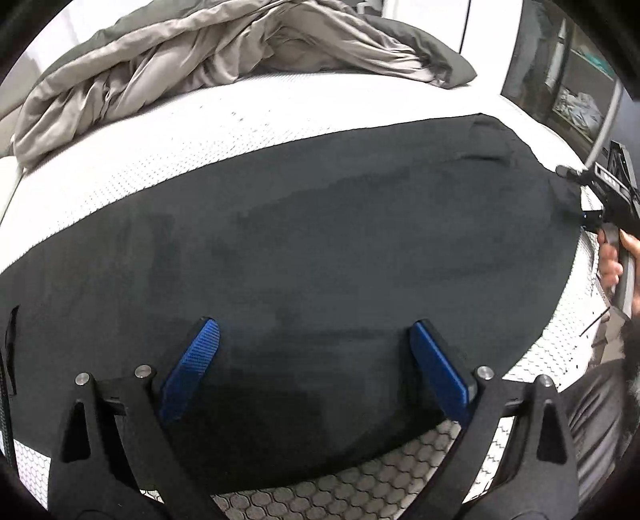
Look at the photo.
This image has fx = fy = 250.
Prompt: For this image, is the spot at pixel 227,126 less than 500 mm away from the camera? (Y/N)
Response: Y

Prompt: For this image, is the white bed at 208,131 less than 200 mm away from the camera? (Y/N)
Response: N

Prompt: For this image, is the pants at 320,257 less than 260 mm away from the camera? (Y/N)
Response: Y

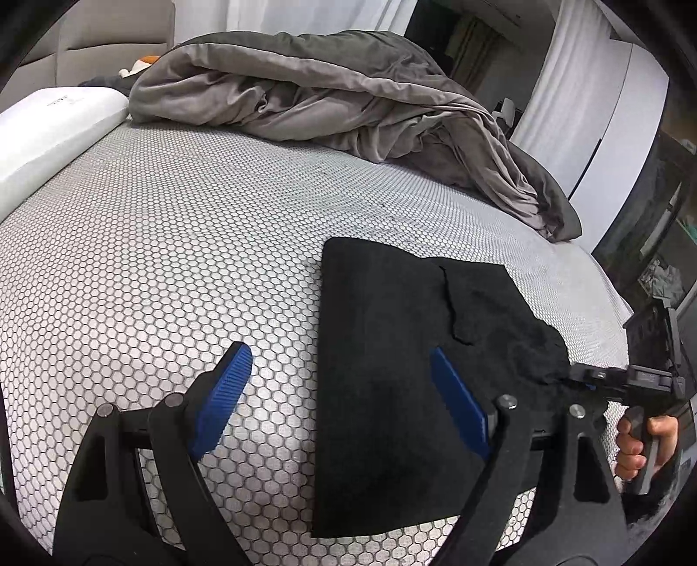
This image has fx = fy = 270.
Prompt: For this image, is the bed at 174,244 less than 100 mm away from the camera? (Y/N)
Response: N

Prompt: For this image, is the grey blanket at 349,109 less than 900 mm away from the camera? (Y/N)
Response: Y

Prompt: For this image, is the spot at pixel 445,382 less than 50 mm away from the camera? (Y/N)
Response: N

